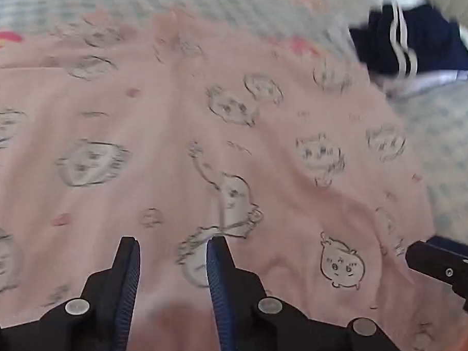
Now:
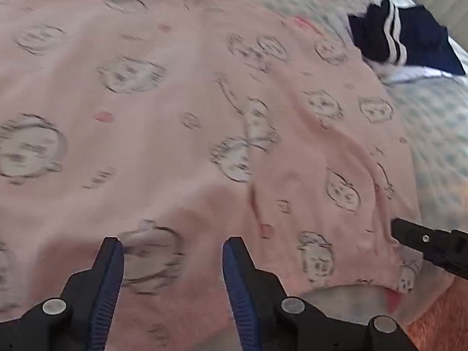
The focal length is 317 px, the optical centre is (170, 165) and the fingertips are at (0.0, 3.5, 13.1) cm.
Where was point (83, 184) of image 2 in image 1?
[40, 302]
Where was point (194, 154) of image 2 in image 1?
[155, 259]
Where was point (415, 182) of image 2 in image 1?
[433, 227]
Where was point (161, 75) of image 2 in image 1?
[123, 159]
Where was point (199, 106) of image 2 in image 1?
[164, 194]
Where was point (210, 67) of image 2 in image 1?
[181, 137]
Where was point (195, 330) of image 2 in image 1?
out of view
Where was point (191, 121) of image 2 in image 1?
[153, 217]
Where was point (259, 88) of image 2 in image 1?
[237, 156]
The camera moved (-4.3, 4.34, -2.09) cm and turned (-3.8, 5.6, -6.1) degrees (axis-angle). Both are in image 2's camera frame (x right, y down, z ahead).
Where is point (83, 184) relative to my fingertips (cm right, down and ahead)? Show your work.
In image 1: (40, 302)
Lens distortion: too large to triangulate
Estimated depth ≈ 16.3 cm
Right of the camera = (x - centre x) × depth / focal length = (83 - 170) × 16.3 / 317 = -4.5 cm
Down from the camera = (y - centre y) × depth / focal length = (184 - 165) × 16.3 / 317 = 1.0 cm
Offset = (right, down, depth) - fingertips = (-4.5, 1.0, 16.3) - (0.0, 3.5, 13.1) = (-4.5, -2.5, 3.2) cm
Between the fingers? no
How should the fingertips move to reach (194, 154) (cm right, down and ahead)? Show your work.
In image 1: (155, 259)
Lens distortion: small
With the camera's turn undone = (155, 259) rotated by (3.8, -5.6, 6.1) degrees = (115, 234)
Shift in y = 234 - 154 = 80 px
Pixels from centre = 234 - 165 = 69 px
Depth = (focal length × move down - pixels from centre × move ahead) / shift = (317 × 4.34 - 69 × (-2.09)) / 80 = (1375.78 - (-144.21)) / 80 = 1519.99 / 80 = 19.0 cm
Right of the camera = (x - centre x) × depth / focal length = (194 - 170) × 19.0 / 317 = 1.4 cm
Down from the camera = (y - centre y) × depth / focal length = (154 - 165) × 19.0 / 317 = -0.7 cm
Offset = (right, down, depth) - fingertips = (1.4, -0.7, 19.0) - (0.0, 3.5, 13.1) = (1.4, -4.2, 5.9) cm
Between the fingers? no
